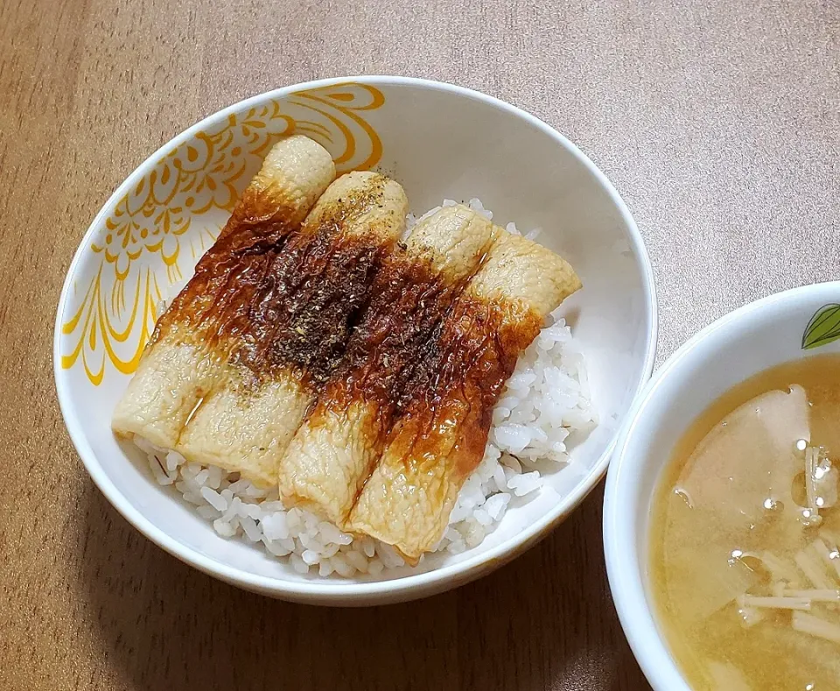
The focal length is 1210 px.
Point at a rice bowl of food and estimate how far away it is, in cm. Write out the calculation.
Position in the image: (353, 340)
Edge pixels: (59, 401), (650, 274)
Size in the image = √((650 - 59)² + (401 - 274)²) = 604 px
Physical size ≈ 16.8 cm
Distance from the camera = focal length · physical size / size in the image = 1210 · 16.8 / 604 = 33.7 cm
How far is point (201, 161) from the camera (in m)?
0.36
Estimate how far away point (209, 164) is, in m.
0.36
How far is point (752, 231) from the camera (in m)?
0.37
